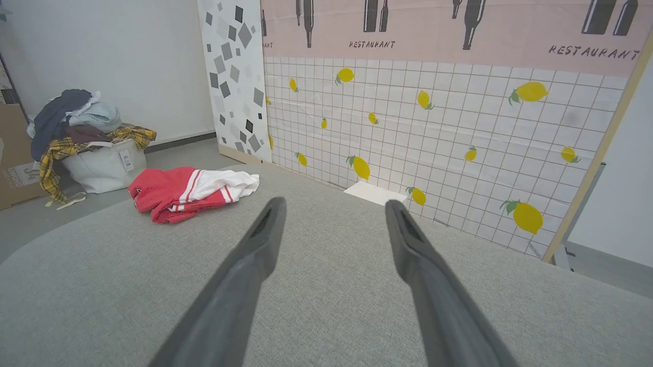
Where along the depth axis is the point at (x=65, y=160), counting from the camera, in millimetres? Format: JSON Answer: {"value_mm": 1211}
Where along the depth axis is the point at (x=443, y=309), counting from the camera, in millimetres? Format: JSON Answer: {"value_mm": 61}
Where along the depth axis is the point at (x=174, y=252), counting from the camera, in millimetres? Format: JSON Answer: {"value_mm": 351}
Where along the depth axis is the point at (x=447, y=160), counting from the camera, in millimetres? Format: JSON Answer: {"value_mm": 854}
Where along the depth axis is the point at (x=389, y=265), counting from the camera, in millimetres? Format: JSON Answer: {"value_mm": 331}
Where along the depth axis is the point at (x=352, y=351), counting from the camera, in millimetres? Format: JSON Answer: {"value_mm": 231}
